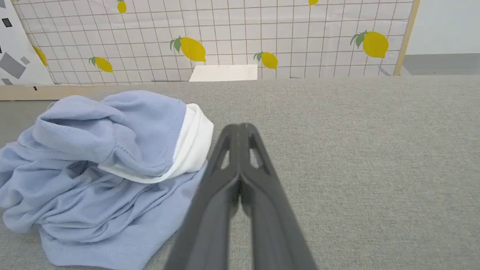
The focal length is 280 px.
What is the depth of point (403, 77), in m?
0.438
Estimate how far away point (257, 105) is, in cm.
37.9
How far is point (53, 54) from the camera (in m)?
0.991
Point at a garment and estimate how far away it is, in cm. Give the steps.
Location: (92, 180)
Edge pixels: (41, 242), (169, 97)
Size in the image = sqrt((169 - 41)^2 + (242 - 97)^2) = 193 px
Real size ≈ 16.5 cm
Distance from the camera = focal length * real size / size in the image = 280 * 16.5 / 193 = 23.9 cm
